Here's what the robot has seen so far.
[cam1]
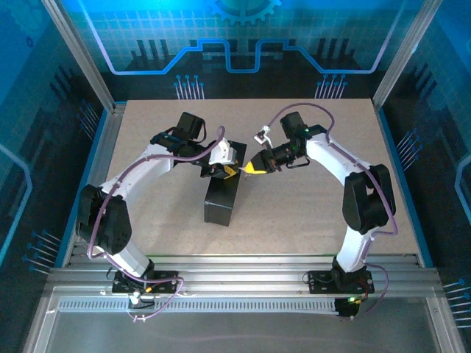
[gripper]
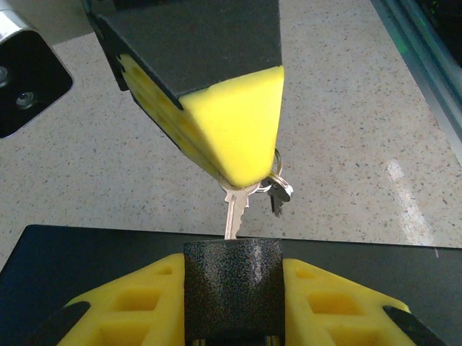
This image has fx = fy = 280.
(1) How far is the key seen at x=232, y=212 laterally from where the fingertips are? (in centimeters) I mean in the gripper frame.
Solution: Left: 0.1 cm.
